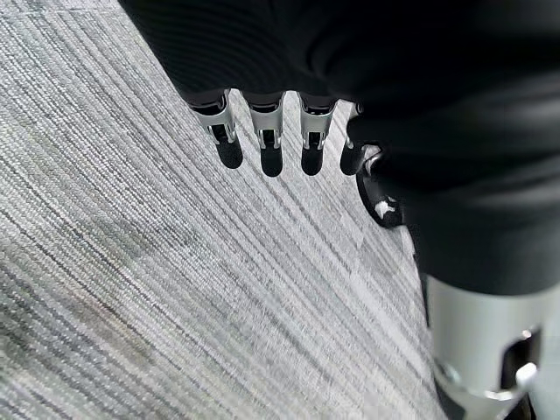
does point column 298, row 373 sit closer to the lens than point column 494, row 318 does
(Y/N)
N.
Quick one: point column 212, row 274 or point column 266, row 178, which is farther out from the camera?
Point column 266, row 178.
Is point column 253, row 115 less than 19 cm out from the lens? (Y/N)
Y.
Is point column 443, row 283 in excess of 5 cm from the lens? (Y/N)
Y.
